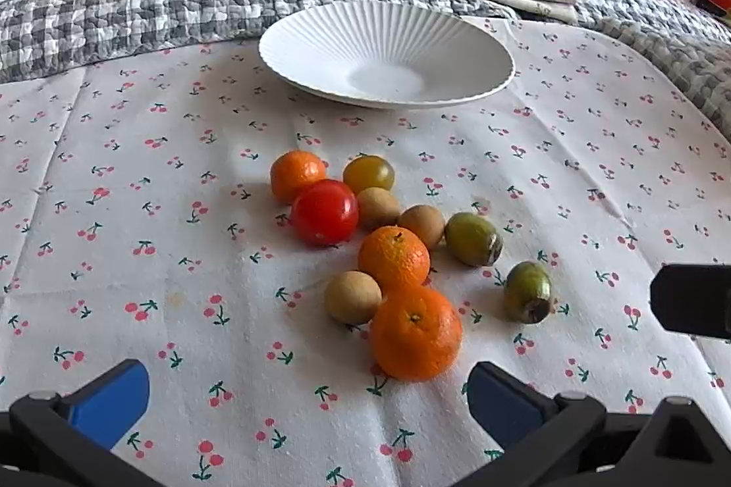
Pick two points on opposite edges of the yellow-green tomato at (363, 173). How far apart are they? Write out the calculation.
Physical size ≈ 3.3 cm
Endpoints: (342, 176), (393, 170)
Apparent size = √((393 - 342)² + (176 - 170)²) = 51 px
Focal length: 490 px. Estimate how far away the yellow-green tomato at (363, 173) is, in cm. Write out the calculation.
Depth = focal length × physical size / apparent size = 490 × 3.3 / 51 = 31.7 cm
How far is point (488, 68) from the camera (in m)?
0.383
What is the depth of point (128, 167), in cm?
34.0
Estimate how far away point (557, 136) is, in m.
0.363
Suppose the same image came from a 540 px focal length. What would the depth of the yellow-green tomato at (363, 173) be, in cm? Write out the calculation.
Depth = focal length × physical size / apparent size = 540 × 3.3 / 51 = 34.9 cm
